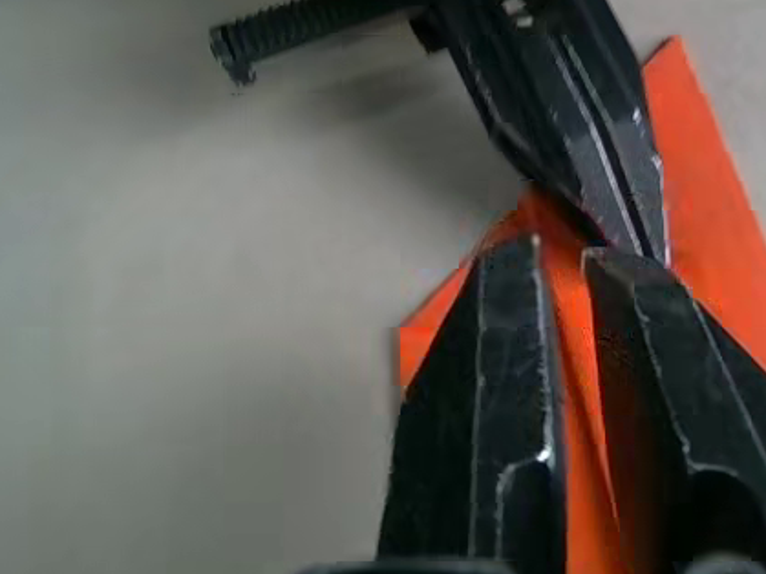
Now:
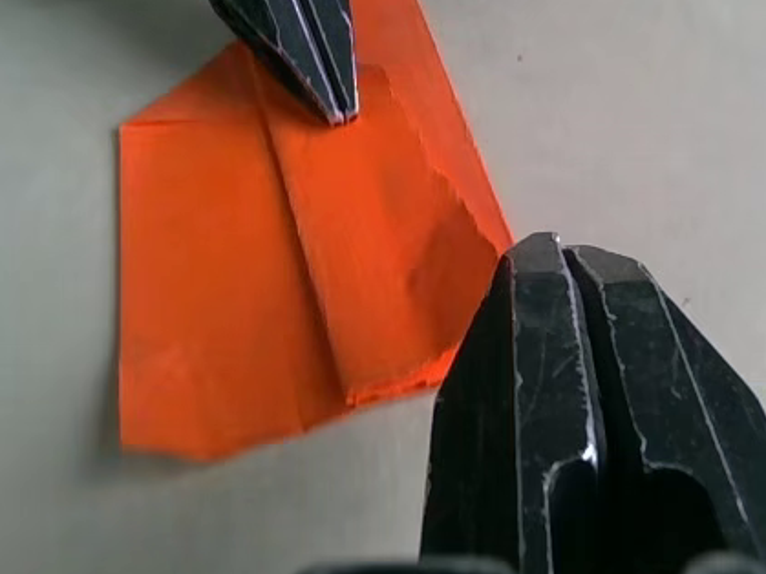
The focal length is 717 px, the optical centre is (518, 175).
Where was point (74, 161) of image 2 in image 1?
[358, 358]
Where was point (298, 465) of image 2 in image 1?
out of view
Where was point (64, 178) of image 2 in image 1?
[350, 383]
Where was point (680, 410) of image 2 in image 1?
on the gripper
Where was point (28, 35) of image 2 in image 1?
[298, 173]
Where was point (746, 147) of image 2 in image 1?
out of view
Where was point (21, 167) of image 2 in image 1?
[302, 363]
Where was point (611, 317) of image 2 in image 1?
on the gripper
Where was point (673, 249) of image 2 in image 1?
out of view
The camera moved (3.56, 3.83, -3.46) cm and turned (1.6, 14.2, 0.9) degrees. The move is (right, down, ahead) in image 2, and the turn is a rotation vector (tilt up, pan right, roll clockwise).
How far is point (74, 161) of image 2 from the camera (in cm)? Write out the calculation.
Same point in image 1: (358, 358)
Lens distortion: too large to triangulate
Depth ≈ 14.6 cm
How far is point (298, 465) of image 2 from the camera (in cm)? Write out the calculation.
Same point in image 1: out of view, so can't triangulate
Depth ≈ 11.1 cm
